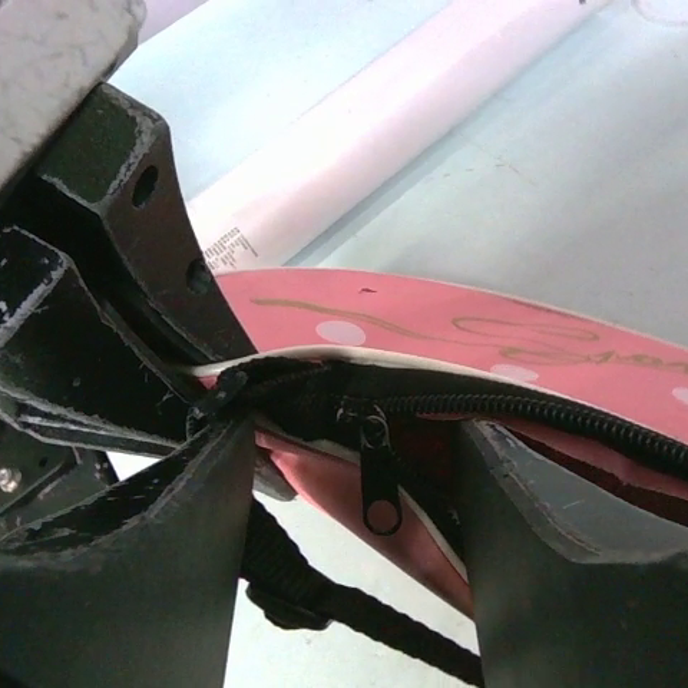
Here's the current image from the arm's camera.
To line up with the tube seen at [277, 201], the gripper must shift left.
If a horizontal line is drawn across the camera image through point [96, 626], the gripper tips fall above it.
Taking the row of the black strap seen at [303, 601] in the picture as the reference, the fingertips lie above it.
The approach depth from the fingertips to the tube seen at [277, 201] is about 21.8 centimetres.
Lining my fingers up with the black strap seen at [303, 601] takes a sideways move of 1.0 centimetres to the left.
